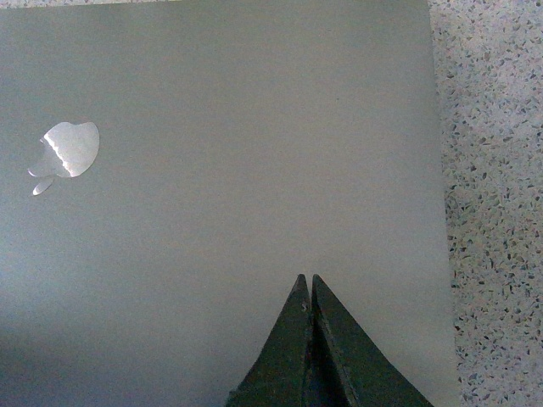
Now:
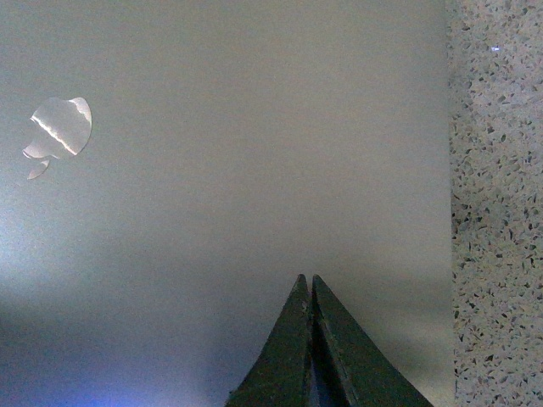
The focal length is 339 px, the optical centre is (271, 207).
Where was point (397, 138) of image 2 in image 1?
[388, 180]
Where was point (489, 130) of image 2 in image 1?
[472, 168]
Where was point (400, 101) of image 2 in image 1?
[390, 146]
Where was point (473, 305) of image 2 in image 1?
[457, 328]
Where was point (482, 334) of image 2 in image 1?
[466, 355]
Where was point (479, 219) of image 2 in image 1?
[463, 249]
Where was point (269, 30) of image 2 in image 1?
[274, 83]
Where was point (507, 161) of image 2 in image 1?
[488, 197]
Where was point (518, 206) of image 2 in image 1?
[498, 238]
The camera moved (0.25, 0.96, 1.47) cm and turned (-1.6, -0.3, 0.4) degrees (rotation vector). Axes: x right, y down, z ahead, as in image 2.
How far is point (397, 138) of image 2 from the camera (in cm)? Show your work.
Same point in image 1: (388, 180)
Lens distortion: small
Without the rotation = (388, 180) rotated by (1.6, 0.3, -0.4) degrees = (390, 170)
Disparity in y = 170 − 138 = 32 px
Pixels from centre = 170 − 207 = -37 px
Depth = (focal length × move down − pixels from centre × move ahead) / disparity = (339 × 0.96 − (-37) × 1.47) / 32 = (325.44 − (-54.39)) / 32 = 379.83 / 32 = 11.9 cm
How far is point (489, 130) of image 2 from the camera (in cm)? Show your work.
Same point in image 1: (472, 168)
Lens distortion: small
Without the rotation = (472, 168) rotated by (1.6, 0.3, -0.4) degrees = (475, 157)
Disparity in y = 157 − 130 = 27 px
Pixels from centre = 157 − 207 = -50 px
Depth = (focal length × move down − pixels from centre × move ahead) / disparity = (339 × 0.96 − (-50) × 1.47) / 27 = (325.44 − (-73.5)) / 27 = 398.94 / 27 = 14.8 cm
